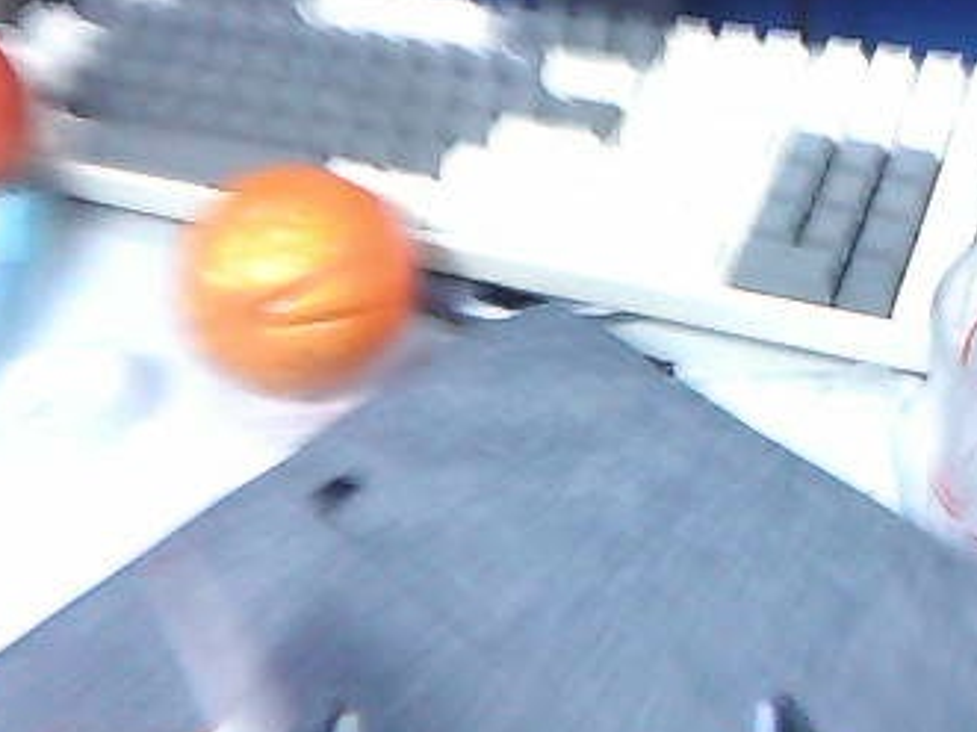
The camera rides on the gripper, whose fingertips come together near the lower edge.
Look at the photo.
<question>How far is the sleeve at pixel (612, 615) from where the fingertips are? Tell me briefly.</question>
<answer>I'd put it at 25.0 cm.</answer>
